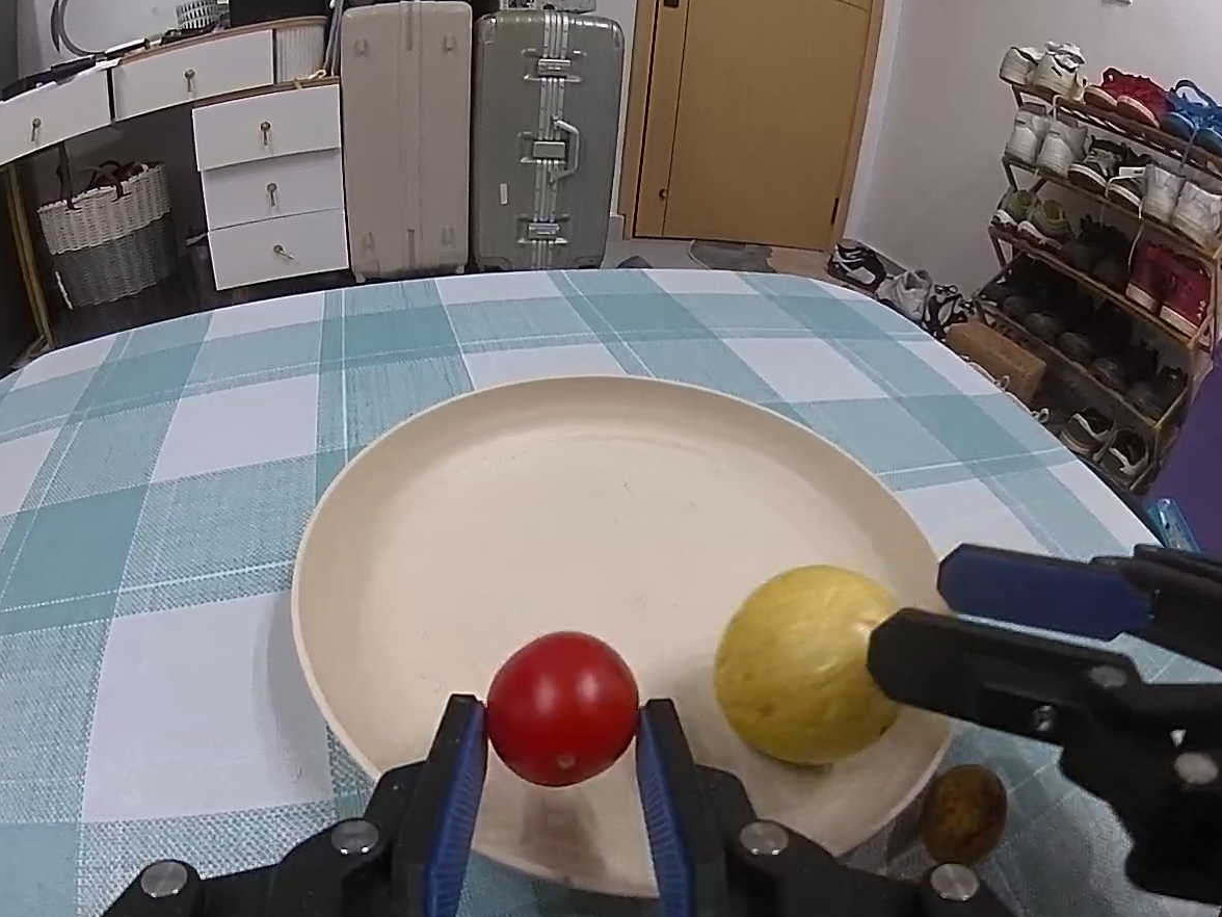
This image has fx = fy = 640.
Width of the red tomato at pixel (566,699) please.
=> Just about 2.8 centimetres.
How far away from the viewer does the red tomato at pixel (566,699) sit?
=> 10.7 centimetres, roughly.
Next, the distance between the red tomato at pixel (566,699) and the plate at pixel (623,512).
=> Straight line: 13.8 centimetres.
